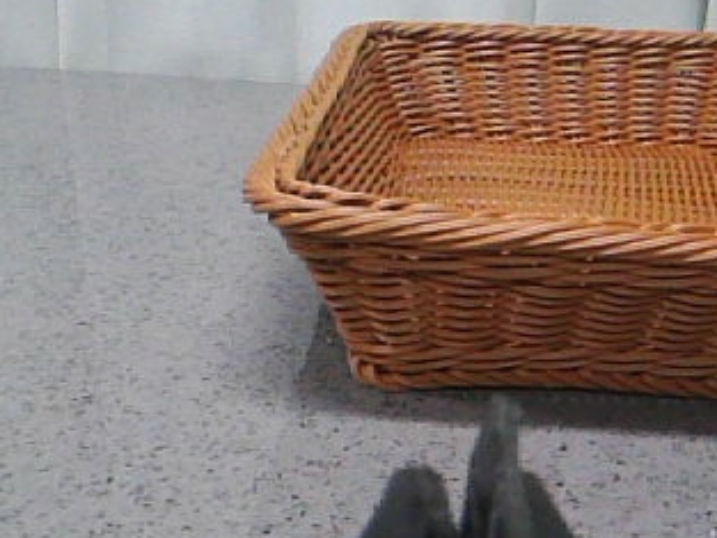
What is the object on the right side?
It is a woven wicker basket.
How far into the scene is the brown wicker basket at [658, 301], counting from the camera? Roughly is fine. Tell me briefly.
Depth: 313 mm.
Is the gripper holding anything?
No, the gripper isn't holding anything.
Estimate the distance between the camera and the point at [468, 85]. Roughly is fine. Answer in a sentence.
That's 608 mm.
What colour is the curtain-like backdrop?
The backdrop is white.
